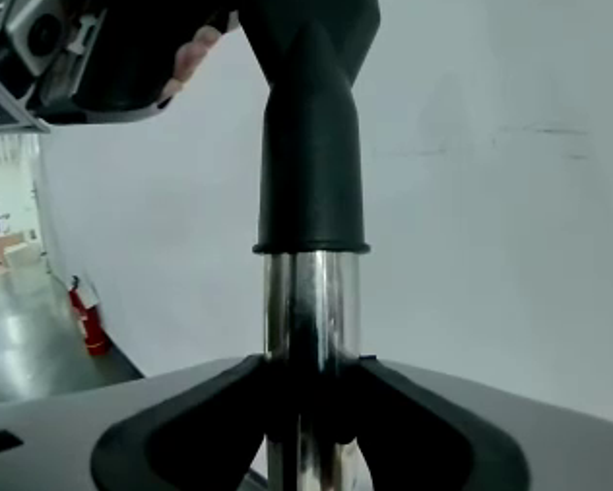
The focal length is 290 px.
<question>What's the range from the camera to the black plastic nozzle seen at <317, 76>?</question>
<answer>Relative to the camera, the black plastic nozzle seen at <317, 76> sits at a depth of 9.5cm.</answer>
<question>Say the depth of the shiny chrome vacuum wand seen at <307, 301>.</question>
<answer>The z-distance from the camera to the shiny chrome vacuum wand seen at <307, 301> is 9.7cm.</answer>
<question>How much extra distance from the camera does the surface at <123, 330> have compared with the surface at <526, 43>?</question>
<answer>With the surface at <526, 43> set to zero depth, the surface at <123, 330> sits at 90.6cm.</answer>
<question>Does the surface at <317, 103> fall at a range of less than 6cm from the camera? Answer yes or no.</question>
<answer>No</answer>
